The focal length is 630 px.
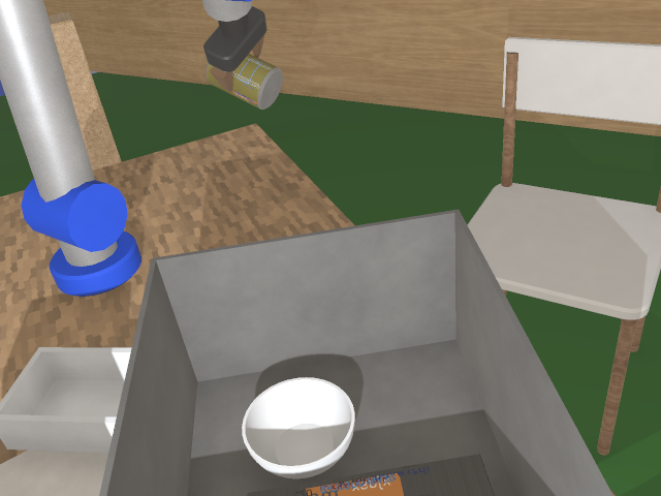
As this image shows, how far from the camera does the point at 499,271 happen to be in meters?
1.40

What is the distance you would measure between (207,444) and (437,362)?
0.25 meters

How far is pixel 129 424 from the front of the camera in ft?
1.49

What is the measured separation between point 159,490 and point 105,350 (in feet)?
0.77

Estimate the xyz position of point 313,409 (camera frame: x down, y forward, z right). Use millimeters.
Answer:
(161, 626, -17)

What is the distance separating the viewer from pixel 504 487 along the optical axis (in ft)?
1.80

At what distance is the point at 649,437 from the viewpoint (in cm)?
153.7

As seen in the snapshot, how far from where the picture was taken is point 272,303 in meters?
0.65

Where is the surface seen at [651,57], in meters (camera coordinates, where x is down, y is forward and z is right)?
(-0.407, 1.345, 0.685)

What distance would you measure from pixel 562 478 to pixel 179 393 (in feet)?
1.17

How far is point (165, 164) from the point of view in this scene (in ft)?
3.83

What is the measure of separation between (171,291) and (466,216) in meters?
1.93

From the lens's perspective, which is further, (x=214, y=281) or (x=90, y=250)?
(x=90, y=250)

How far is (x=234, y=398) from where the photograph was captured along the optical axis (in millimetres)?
669

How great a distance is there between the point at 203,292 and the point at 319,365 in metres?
0.16

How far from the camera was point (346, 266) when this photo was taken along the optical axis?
2.063 feet

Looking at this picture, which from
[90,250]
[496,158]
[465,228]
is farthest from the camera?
[496,158]

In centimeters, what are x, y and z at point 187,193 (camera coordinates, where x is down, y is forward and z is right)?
(-9.2, 106.4, -24.2)

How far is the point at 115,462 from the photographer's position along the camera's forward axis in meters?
0.41

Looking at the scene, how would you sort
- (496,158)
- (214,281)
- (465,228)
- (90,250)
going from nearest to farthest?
(465,228)
(214,281)
(90,250)
(496,158)

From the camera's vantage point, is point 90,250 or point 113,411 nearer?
point 113,411

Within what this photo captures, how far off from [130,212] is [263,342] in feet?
1.54
